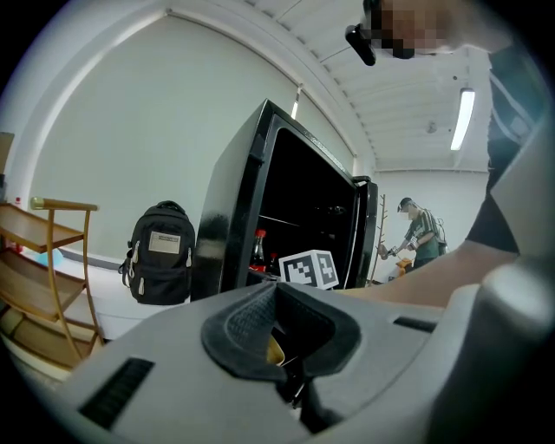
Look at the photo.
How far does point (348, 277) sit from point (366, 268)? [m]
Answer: Close to 0.061 m.
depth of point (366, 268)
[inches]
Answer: Roughly 13.2 in.
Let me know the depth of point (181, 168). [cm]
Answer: Its depth is about 64.2 cm.
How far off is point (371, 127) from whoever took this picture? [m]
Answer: That's 1.847 m.
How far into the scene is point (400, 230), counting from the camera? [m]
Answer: That's 2.267 m.
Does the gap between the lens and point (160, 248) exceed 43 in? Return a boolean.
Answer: false
